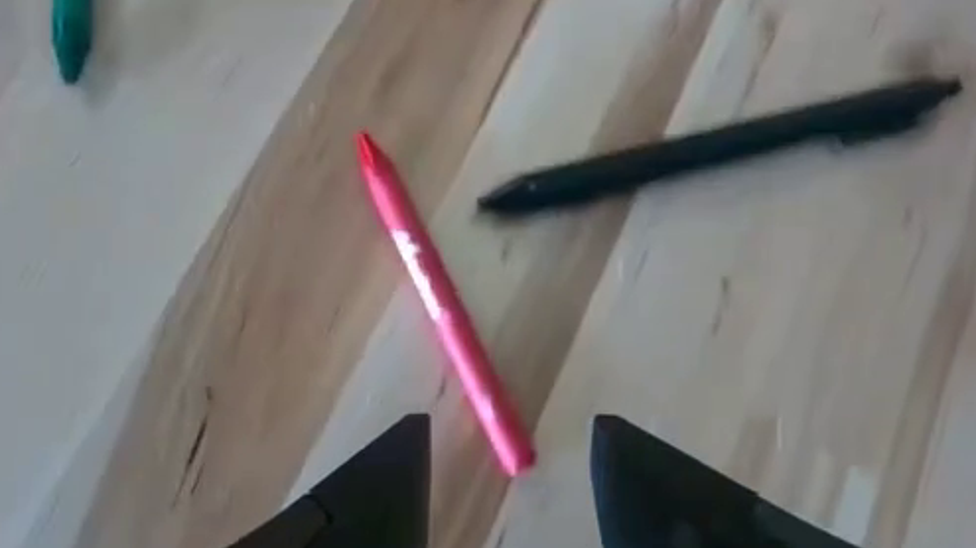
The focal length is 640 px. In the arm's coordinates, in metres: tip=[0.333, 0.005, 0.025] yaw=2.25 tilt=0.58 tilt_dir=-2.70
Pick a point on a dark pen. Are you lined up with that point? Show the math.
Dark pen: at (860, 117)
Where the gripper would land: (484, 455)
Gap right in the picture ~ 0.104 m
Gap up in the picture ~ 0.089 m
Picture right, in the arm's axes = (cos(yaw), sin(yaw)) = (cos(2.25), sin(2.25)) = (-0.628, 0.778)
Picture up, in the arm's axes = (-sin(yaw), cos(yaw)) = (-0.778, -0.628)
Move = gap right * picture right + gap up * picture up = 0.104 * (-0.628, 0.778) + 0.089 * (-0.778, -0.628) = (-0.135, 0.025) m
New position = tip + move = (0.333, 0.005) + (-0.135, 0.025) = (0.198, 0.030) m
Distance to move = sqrt((-0.135)**2 + 0.025**2) = 0.137 m
Lined up (within 0.02 m)? 0.137 >= 0.02, so no
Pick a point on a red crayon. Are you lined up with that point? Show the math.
Red crayon: at (395, 209)
Where the gripper would land: (484, 455)
Gap right in the picture ~ -0.022 m
Gap up in the picture ~ 0.056 m
Picture right, in the arm's axes = (cos(yaw), sin(yaw)) = (cos(2.25), sin(2.25)) = (-0.628, 0.778)
Picture up, in the arm's axes = (-sin(yaw), cos(yaw)) = (-0.778, -0.628)
Move = gap right * picture right + gap up * picture up = -0.022 * (-0.628, 0.778) + 0.056 * (-0.778, -0.628) = (-0.030, -0.052) m
New position = tip + move = (0.333, 0.005) + (-0.030, -0.052) = (0.303, -0.047) m
Distance to move = sqrt((-0.030)**2 + (-0.052)**2) = 0.060 m
Lined up (within 0.02 m)? 0.060 >= 0.02, so no
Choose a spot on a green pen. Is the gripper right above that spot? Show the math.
Green pen: at (71, 42)
Where the gripper would land: (484, 455)
Gap right in the picture ~ -0.097 m
Gap up in the picture ~ 0.092 m
Picture right, in the arm's axes = (cos(yaw), sin(yaw)) = (cos(2.25), sin(2.25)) = (-0.628, 0.778)
Picture up, in the arm's axes = (-sin(yaw), cos(yaw)) = (-0.778, -0.628)
Move = gap right * picture right + gap up * picture up = -0.097 * (-0.628, 0.778) + 0.092 * (-0.778, -0.628) = (-0.011, -0.133) m
New position = tip + move = (0.333, 0.005) + (-0.011, -0.133) = (0.322, -0.128) m
Distance to move = sqrt((-0.011)**2 + (-0.133)**2) = 0.133 m
Lined up (within 0.02 m)? 0.133 >= 0.02, so no
